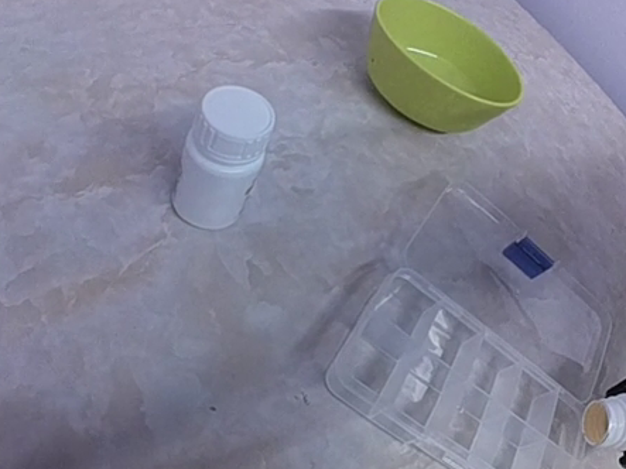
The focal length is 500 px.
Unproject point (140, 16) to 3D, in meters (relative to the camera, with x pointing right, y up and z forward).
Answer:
(-0.111, 0.139, 0.287)

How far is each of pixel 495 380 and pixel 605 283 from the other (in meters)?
0.148

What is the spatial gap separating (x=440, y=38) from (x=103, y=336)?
0.303 m

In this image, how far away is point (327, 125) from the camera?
28.7 cm

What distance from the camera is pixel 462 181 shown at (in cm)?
30.4

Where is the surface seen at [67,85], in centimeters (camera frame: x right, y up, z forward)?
(-13.0, 7.9, 23.5)

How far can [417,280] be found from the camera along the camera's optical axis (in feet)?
0.803

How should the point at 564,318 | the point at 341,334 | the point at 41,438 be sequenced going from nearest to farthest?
the point at 41,438
the point at 341,334
the point at 564,318

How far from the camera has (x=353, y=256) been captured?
0.783ft

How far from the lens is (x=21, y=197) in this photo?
193mm

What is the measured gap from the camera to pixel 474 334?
239 mm

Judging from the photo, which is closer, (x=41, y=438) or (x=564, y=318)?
(x=41, y=438)

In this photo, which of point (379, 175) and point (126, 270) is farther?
point (379, 175)

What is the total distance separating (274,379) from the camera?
190mm

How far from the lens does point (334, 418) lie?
0.188 m

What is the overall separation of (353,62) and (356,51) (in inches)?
0.67

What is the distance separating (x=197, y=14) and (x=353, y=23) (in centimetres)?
12.9
